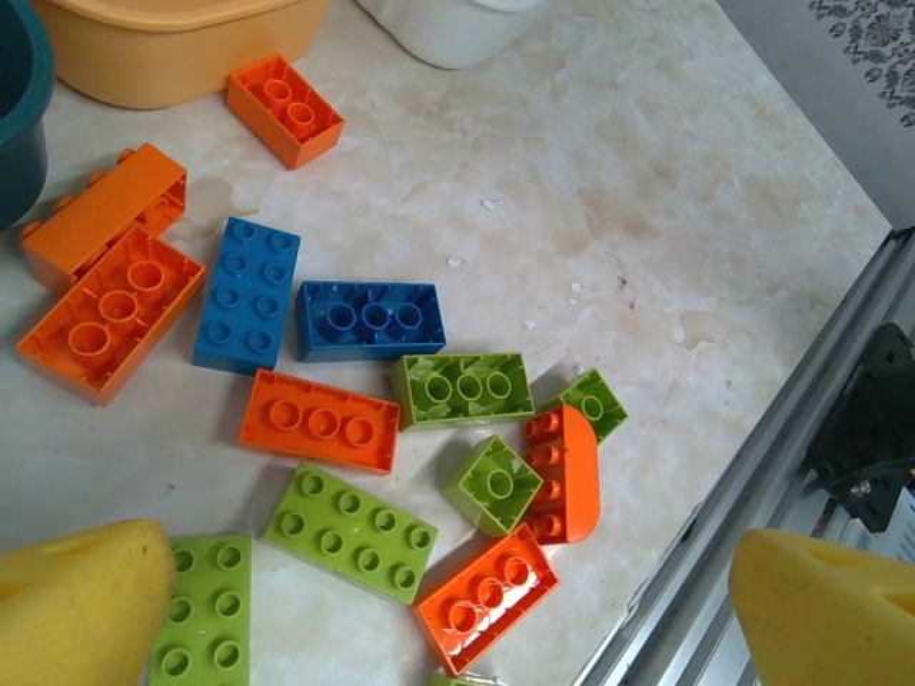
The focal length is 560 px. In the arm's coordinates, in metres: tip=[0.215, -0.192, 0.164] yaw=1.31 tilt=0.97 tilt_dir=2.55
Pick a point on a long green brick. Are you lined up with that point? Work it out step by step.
Long green brick: at (350, 530)
Going straight down, the gripper lands at: (283, 586)
Error right in the picture ≈ 0.020 m
Error up in the picture ≈ 0.020 m
Picture right, in the arm's axes = (cos(yaw), sin(yaw)) = (cos(1.31), sin(1.31)) = (0.258, 0.966)
Picture up, in the arm's axes = (-sin(yaw), cos(yaw)) = (-0.966, 0.258)
Move = error right * picture right + error up * picture up = 0.020 * (0.258, 0.966) + 0.020 * (-0.966, 0.258) = (-0.014, 0.024) m
Goal = tip + move = (0.215, -0.192) + (-0.014, 0.024) = (0.201, -0.168) m
Distance to move = sqrt((-0.014)^2 + 0.024^2) = 0.028 m
Lined up (within 0.02 m)? 0.028 >= 0.02, so no
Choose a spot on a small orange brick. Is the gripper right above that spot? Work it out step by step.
Small orange brick: at (288, 110)
Going straight down, the gripper lands at: (283, 586)
Error right in the picture ≈ -0.031 m
Error up in the picture ≈ 0.210 m
Picture right, in the arm's axes = (cos(yaw), sin(yaw)) = (cos(1.31), sin(1.31)) = (0.258, 0.966)
Picture up, in the arm's axes = (-sin(yaw), cos(yaw)) = (-0.966, 0.258)
Move = error right * picture right + error up * picture up = -0.031 * (0.258, 0.966) + 0.210 * (-0.966, 0.258) = (-0.211, 0.024) m
Goal = tip + move = (0.215, -0.192) + (-0.211, 0.024) = (0.004, -0.168) m
Distance to move = sqrt((-0.211)^2 + 0.024^2) = 0.212 m
Lined up (within 0.02 m)? 0.212 >= 0.02, so no
